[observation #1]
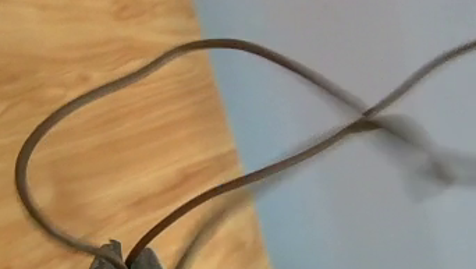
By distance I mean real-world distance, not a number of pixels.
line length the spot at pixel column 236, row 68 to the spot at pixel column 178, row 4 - 14.1 centimetres
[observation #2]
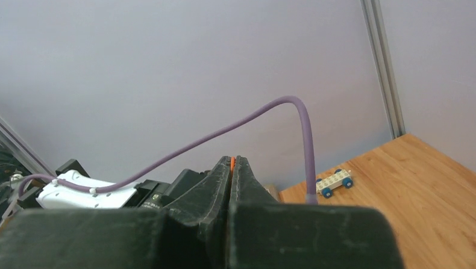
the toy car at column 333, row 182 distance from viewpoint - 73.2 centimetres
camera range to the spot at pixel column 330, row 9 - 66.0 centimetres
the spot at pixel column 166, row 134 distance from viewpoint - 76.6 centimetres
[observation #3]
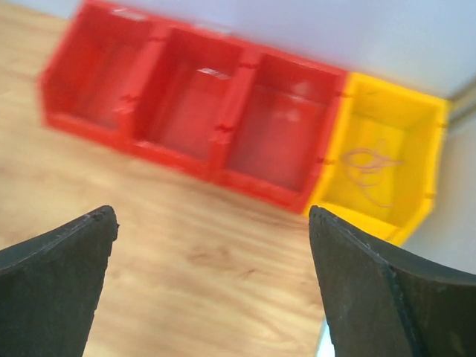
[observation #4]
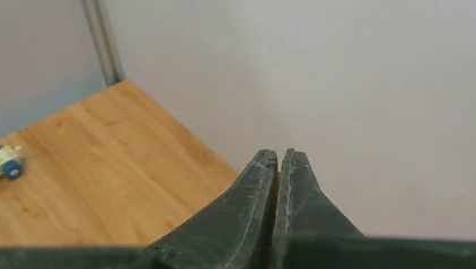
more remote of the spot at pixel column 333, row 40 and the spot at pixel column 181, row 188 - the spot at pixel column 181, row 188
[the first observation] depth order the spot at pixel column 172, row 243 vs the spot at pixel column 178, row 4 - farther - the spot at pixel column 178, row 4
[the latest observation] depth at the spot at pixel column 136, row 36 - 82.4 centimetres
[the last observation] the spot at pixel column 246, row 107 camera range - 64.4 centimetres
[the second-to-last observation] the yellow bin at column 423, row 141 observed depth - 39.9 centimetres
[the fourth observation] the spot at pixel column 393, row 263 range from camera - 3.3 centimetres
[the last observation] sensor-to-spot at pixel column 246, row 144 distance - 69.7 centimetres
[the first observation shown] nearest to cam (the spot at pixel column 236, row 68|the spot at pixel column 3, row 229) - the spot at pixel column 3, row 229
